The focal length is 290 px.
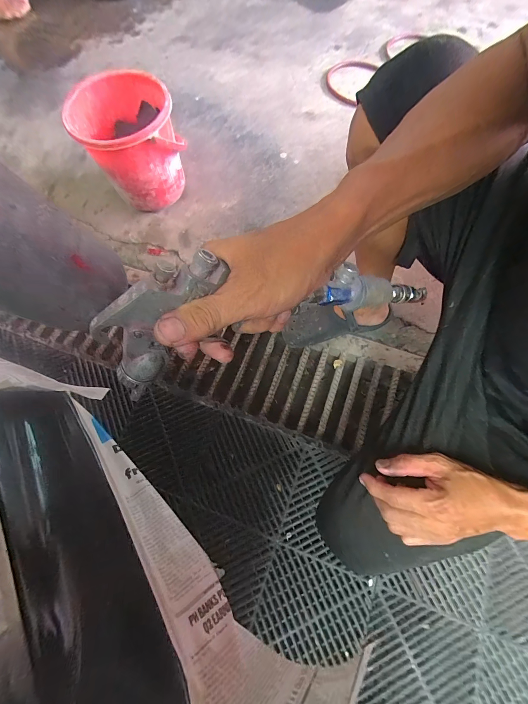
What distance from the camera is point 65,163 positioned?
0.988 meters

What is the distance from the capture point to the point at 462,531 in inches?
12.14

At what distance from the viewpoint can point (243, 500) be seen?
0.616m

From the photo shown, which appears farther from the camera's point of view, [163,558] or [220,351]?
[163,558]

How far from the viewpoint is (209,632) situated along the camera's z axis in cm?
25.9

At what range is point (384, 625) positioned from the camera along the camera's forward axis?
0.538 m

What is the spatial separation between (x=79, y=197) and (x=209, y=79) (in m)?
0.693

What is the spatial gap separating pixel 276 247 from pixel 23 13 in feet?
8.403

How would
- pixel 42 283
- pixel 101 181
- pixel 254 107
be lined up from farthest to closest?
pixel 254 107 > pixel 101 181 > pixel 42 283

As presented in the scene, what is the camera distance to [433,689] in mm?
508

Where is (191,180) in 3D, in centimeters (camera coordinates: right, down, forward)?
(-21.9, -51.9, 87.5)

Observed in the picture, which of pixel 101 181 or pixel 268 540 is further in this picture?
pixel 101 181

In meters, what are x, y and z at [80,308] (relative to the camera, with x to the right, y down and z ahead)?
(-0.123, -0.029, 0.194)

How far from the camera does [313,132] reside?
3.120 ft

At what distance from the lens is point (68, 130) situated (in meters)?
0.693

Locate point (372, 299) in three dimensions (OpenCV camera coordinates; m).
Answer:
(0.113, -0.054, 0.302)

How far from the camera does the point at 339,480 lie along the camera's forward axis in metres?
0.444

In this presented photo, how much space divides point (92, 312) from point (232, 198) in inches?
31.54

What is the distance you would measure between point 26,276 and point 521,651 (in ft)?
3.008

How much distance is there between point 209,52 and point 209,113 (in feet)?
1.327

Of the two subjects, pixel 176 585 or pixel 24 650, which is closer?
pixel 24 650

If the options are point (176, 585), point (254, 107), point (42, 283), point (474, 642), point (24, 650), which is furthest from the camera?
point (254, 107)
